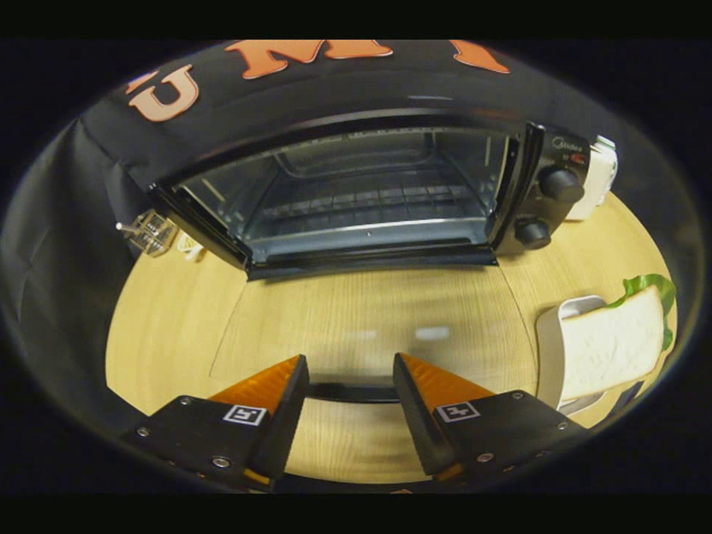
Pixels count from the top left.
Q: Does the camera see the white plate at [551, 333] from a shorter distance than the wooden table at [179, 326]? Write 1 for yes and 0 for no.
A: 1
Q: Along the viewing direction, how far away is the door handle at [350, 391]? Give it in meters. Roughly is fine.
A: Around 0.21 m.
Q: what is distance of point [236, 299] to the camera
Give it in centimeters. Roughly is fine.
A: Around 31 cm.
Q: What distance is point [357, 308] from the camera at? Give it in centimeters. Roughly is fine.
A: Around 26 cm.
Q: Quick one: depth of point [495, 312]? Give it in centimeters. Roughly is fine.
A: Around 22 cm.
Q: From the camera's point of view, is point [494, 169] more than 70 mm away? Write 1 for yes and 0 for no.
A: 1
